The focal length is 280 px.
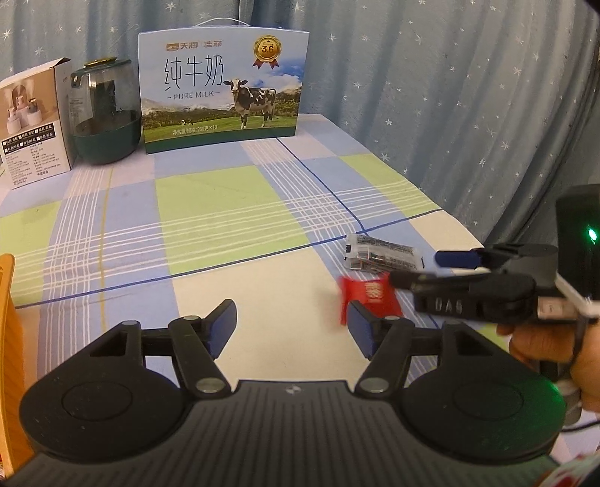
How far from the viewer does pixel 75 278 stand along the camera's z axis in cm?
21.6

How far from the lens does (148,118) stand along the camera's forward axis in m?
0.37

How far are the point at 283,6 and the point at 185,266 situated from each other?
617 millimetres

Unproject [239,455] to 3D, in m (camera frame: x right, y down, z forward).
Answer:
(-0.010, 0.040, 0.039)

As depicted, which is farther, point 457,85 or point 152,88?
point 457,85

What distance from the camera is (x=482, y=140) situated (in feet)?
2.58

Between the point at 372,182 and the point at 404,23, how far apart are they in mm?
495

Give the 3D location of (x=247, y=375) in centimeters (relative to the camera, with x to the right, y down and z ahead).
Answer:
(-3.4, 10.3, 18.9)

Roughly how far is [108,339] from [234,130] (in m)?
0.43

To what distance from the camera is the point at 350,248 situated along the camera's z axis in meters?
0.29

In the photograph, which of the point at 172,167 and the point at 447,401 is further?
the point at 172,167

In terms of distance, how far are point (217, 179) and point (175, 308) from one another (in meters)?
0.20

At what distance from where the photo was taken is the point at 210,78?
0.37 meters

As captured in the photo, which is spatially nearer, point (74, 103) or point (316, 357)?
point (316, 357)

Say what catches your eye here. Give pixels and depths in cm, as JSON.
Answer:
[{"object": "table", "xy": [225, 210], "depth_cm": 32.2}, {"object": "milk box", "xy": [221, 90], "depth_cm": 39.4}]

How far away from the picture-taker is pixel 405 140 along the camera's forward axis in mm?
750

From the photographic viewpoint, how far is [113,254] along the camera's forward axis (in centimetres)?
24.7

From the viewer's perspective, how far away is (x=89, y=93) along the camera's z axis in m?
0.29
